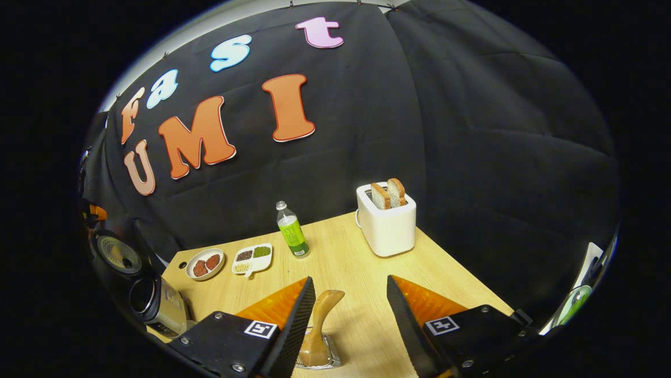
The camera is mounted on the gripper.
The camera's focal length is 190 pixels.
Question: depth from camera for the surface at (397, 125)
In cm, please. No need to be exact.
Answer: 75 centimetres.

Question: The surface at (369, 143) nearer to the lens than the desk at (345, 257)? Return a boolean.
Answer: False

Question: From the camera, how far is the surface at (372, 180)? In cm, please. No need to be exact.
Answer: Its depth is about 82 centimetres.

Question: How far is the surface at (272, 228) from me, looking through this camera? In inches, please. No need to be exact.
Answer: Roughly 32 inches from the viewpoint.

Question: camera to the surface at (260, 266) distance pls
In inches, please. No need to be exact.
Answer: 21 inches.

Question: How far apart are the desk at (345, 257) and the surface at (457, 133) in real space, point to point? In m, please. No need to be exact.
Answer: It comes to 0.70 metres.

